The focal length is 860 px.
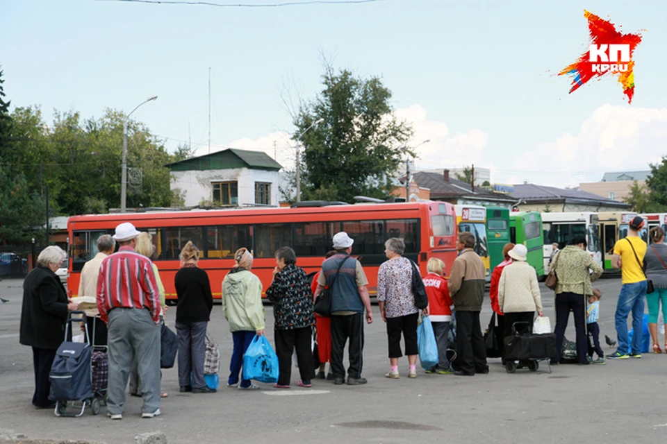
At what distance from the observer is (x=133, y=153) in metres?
72.1

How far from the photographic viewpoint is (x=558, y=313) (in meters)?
11.8

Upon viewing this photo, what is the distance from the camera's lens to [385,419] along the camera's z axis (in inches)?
312

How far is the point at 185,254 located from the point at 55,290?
1.77 metres

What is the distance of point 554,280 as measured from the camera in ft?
38.9

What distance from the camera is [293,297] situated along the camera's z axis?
10102 millimetres

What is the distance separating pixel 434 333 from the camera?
446 inches

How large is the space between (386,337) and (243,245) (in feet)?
34.6

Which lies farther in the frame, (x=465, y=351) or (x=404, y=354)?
(x=404, y=354)

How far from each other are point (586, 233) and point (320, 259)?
1783cm

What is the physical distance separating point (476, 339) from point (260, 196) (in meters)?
53.8

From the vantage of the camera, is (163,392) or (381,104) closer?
(163,392)

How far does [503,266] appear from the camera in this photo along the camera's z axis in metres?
11.6

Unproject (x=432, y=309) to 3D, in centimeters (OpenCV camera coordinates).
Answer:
(130, 116, 1128)

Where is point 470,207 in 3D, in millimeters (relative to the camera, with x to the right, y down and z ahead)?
(4933, -515, 30938)

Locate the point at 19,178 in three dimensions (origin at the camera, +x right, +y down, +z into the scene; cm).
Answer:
(-2060, -285, 5622)

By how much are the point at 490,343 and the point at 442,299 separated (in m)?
1.10

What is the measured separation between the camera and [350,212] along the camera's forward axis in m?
26.3

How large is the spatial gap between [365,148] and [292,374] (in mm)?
45853

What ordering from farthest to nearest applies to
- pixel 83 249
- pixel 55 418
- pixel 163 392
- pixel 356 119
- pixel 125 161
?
1. pixel 356 119
2. pixel 125 161
3. pixel 83 249
4. pixel 163 392
5. pixel 55 418

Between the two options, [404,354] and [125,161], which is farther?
[125,161]

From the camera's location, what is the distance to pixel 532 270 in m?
11.5

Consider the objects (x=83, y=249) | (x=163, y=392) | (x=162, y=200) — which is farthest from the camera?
(x=162, y=200)
